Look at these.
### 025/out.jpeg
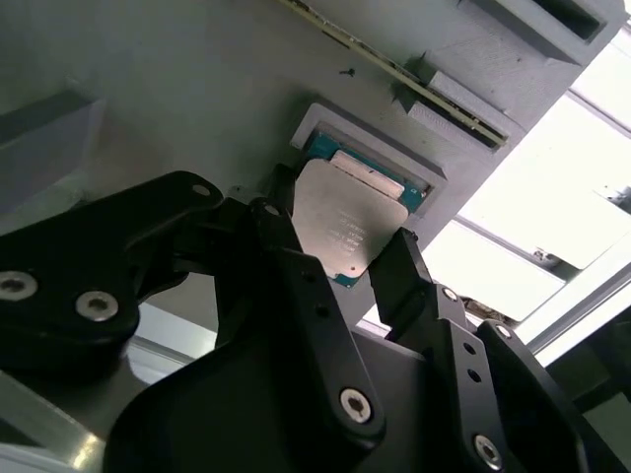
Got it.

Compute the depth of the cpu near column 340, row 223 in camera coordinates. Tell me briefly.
About 14.9 centimetres from the camera.

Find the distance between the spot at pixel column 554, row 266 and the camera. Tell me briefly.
Estimated at 18.5 centimetres.

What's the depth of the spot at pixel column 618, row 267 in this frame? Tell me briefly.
Roughly 18.0 centimetres from the viewpoint.

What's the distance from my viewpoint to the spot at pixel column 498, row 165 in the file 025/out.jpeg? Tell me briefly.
15.0 centimetres from the camera.

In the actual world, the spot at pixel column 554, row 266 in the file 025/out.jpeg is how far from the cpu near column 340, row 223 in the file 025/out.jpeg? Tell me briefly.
roughly 11.3 centimetres

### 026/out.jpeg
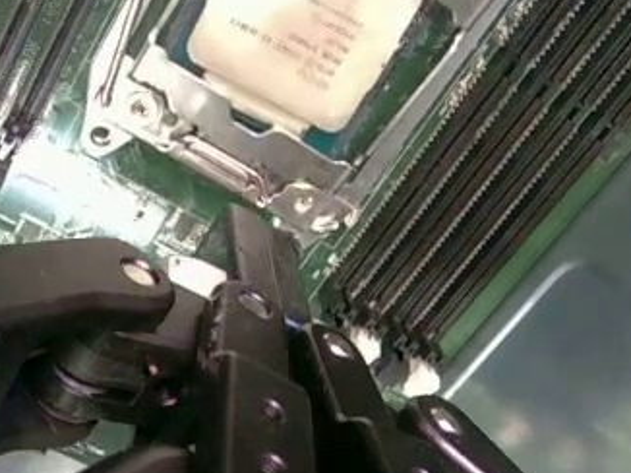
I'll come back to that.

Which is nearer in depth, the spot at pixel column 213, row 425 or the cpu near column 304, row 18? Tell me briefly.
Should be the spot at pixel column 213, row 425.

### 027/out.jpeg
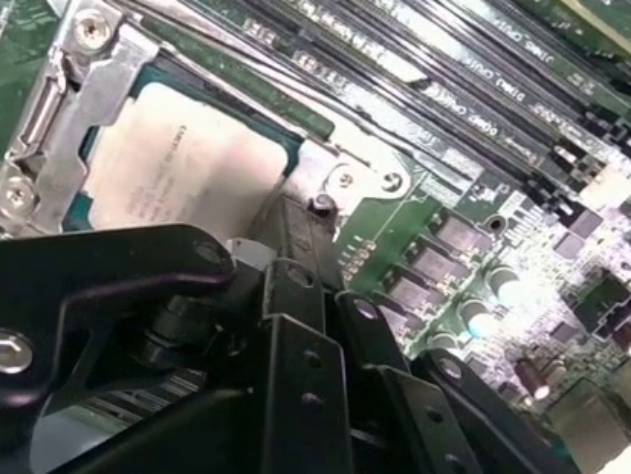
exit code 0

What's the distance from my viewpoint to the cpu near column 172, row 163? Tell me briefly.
14.8 centimetres from the camera.

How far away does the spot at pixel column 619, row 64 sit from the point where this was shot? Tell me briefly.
Close to 14.9 centimetres.

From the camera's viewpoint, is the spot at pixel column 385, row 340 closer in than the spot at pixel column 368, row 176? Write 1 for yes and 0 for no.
1

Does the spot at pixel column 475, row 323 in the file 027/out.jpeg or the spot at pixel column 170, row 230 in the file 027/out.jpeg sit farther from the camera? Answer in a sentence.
I think the spot at pixel column 475, row 323 in the file 027/out.jpeg.

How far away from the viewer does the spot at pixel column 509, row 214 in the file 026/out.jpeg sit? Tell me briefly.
Looks like 21.3 centimetres.

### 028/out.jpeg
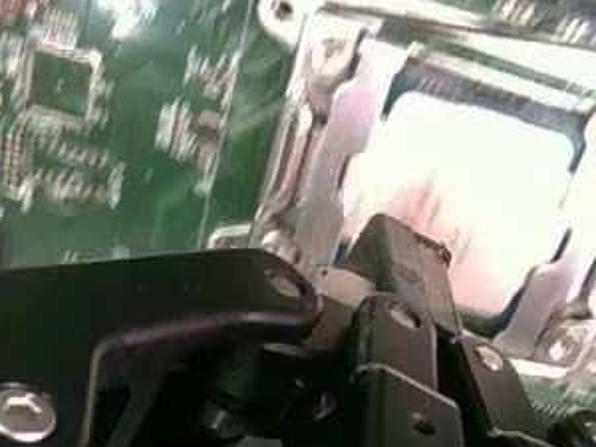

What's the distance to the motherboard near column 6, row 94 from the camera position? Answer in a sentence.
That's 19.0 centimetres.

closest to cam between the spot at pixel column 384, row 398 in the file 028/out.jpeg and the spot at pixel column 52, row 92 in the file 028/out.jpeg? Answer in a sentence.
I'd say the spot at pixel column 384, row 398 in the file 028/out.jpeg.

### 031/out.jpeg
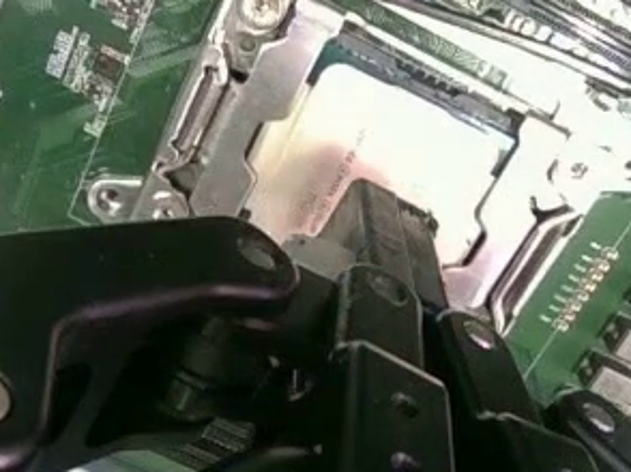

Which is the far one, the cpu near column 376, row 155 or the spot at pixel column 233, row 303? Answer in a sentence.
That's the cpu near column 376, row 155.

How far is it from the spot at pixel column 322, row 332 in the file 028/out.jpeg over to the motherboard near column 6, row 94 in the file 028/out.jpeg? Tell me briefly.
Roughly 10.8 centimetres.

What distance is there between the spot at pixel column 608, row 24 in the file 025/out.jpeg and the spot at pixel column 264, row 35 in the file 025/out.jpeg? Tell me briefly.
Somewhere around 10.0 centimetres.

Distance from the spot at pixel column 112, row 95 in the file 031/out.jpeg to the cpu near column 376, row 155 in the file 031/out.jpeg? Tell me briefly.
About 5.5 centimetres apart.

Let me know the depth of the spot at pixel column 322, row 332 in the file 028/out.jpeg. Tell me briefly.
12.3 centimetres.

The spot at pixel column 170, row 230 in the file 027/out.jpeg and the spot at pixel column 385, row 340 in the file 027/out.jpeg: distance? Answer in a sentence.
I get 4.8 centimetres.

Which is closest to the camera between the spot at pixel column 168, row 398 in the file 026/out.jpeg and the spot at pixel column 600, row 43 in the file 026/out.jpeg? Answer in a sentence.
The spot at pixel column 168, row 398 in the file 026/out.jpeg is nearer the lens.

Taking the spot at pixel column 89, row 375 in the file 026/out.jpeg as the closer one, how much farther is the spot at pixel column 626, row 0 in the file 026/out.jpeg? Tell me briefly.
Roughly 9.0 centimetres farther from the camera.

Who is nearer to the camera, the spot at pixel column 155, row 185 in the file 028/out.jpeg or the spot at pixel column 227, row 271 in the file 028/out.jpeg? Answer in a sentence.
The spot at pixel column 227, row 271 in the file 028/out.jpeg is in front.

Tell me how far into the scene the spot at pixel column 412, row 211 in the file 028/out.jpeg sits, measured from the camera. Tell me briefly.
Looks like 17.4 centimetres.

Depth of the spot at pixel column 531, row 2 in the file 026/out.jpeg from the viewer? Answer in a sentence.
The depth is 19.3 centimetres.

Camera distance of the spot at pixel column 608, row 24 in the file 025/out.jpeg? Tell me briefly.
Somewhere near 10.3 centimetres.

